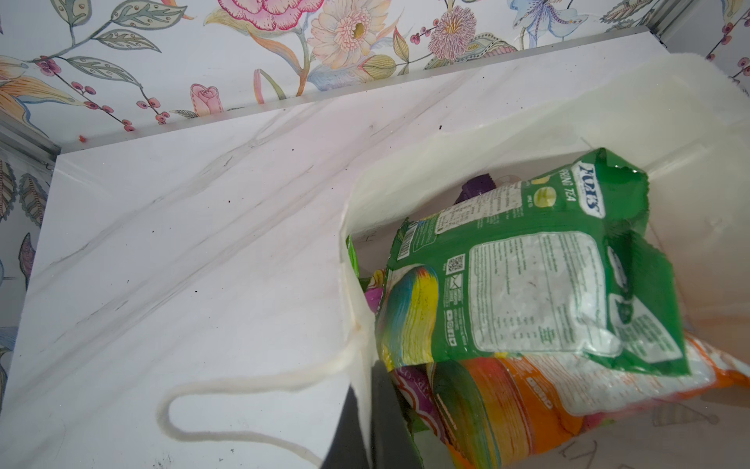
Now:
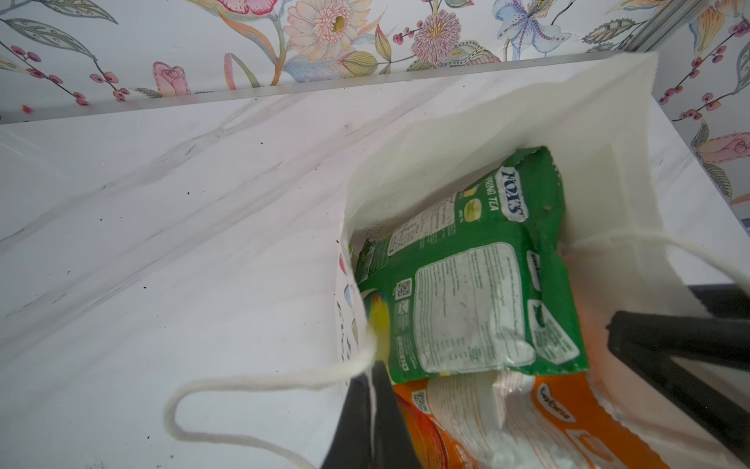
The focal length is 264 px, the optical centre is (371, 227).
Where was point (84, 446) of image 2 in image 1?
[153, 441]
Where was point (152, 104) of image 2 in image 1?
[189, 124]
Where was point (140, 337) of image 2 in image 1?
[195, 338]
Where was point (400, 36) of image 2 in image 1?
[417, 36]
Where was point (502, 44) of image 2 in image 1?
[518, 33]
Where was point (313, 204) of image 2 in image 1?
[346, 203]
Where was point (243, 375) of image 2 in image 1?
[292, 369]
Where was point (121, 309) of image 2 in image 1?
[176, 312]
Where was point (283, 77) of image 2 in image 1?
[307, 87]
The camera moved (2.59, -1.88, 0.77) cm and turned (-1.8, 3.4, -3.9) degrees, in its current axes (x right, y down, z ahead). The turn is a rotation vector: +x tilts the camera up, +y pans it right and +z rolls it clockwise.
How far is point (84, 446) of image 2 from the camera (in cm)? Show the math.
In image 1: (153, 441)
Lens distortion: small, but non-square pixels can throw off triangulation
Estimated depth ≈ 27.0 cm
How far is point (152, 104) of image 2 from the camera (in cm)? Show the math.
In image 1: (189, 124)
Lens distortion: small, but non-square pixels can throw off triangulation
Estimated depth ≈ 42.6 cm
